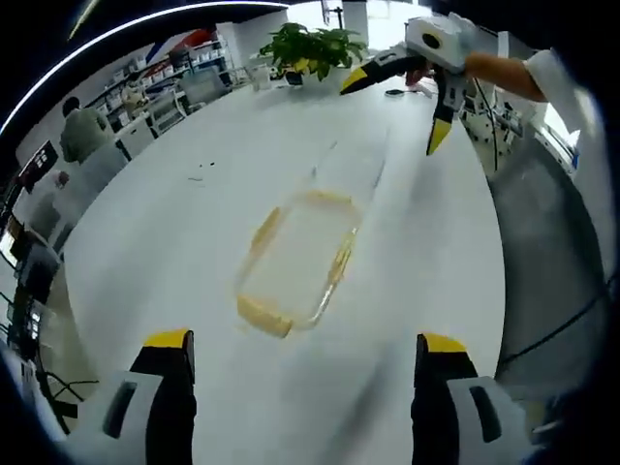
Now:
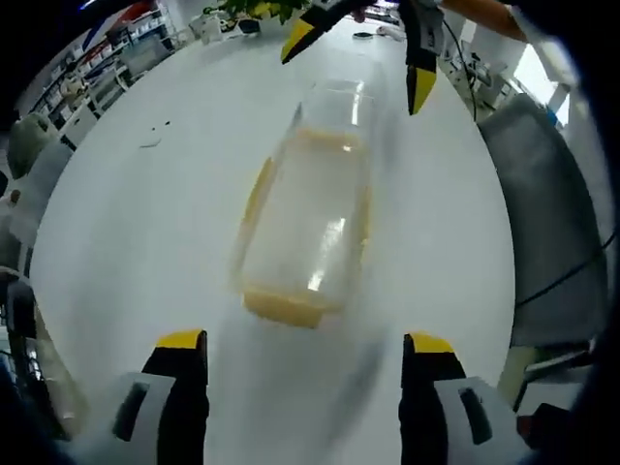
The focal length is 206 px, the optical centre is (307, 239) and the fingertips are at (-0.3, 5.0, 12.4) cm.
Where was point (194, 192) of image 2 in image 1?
[221, 224]
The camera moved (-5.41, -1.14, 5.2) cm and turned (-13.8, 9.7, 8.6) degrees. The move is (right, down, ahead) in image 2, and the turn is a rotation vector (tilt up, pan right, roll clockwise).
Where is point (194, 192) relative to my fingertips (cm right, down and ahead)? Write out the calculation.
Match in image 1: (221, 224)
Lens distortion: too large to triangulate
Depth by eye ~ 20.4 cm
Right of the camera ~ -12.9 cm
Down from the camera ~ -5.4 cm
From the fingertips = (right, down, depth) - fingertips = (-12.9, -5.4, 20.4) - (-0.3, 5.0, 12.4) = (-12.6, -10.4, 8.0) cm
If I closed now, would that point be between the fingertips? no
